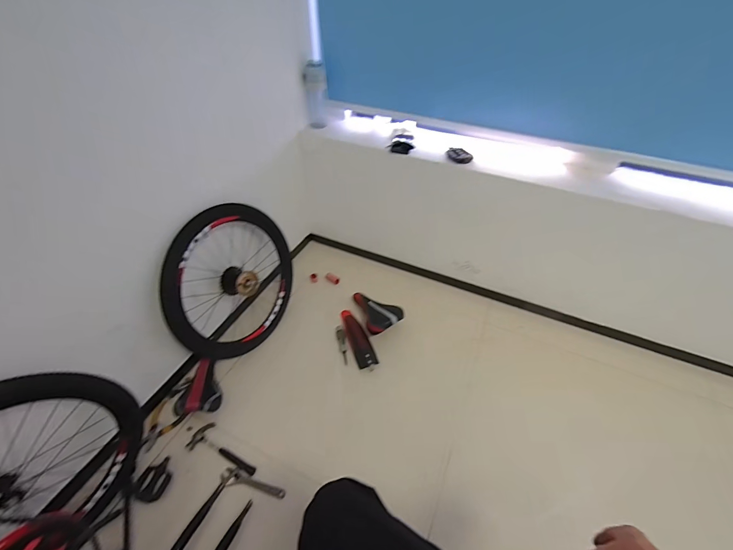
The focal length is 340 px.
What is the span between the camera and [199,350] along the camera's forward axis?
1.16 metres

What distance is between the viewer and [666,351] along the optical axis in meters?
1.33

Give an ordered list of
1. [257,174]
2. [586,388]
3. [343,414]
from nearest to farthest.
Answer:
[343,414]
[257,174]
[586,388]

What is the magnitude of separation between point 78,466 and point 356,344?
2.841 ft

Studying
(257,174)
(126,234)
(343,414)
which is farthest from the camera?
(257,174)

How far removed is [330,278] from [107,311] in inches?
33.03

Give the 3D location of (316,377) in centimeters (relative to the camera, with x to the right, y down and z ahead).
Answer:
(-17.7, 36.3, 120.2)

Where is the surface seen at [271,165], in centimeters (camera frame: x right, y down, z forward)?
(-35.8, -41.1, 127.5)

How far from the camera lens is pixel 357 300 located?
1.38 meters

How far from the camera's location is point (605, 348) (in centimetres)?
137.0

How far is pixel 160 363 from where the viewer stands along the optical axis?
106.2cm

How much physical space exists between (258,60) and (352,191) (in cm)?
63.4

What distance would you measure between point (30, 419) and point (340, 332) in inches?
33.65

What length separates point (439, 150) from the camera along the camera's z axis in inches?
50.01

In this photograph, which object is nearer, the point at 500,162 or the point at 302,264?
the point at 500,162

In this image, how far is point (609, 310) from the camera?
4.502 ft

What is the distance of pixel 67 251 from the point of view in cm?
71.2

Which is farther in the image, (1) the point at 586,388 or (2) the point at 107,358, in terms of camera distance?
(1) the point at 586,388

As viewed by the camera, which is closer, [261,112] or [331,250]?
[261,112]

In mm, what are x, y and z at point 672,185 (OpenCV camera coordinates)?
(989, -290, 1096)

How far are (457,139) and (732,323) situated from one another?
47.72 inches

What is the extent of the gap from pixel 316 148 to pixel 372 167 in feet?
0.82

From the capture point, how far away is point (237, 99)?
110.6 cm
